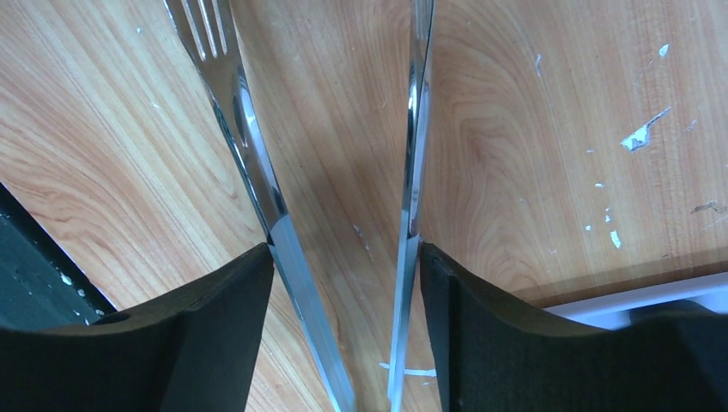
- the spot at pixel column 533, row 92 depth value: 0.126 metres
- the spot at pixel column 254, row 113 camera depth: 0.128 metres
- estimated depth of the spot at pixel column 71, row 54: 0.123 metres
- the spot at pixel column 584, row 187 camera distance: 0.139 metres
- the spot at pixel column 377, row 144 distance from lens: 0.134 metres
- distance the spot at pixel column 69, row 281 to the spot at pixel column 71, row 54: 0.098 metres
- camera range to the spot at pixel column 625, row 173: 0.136 metres
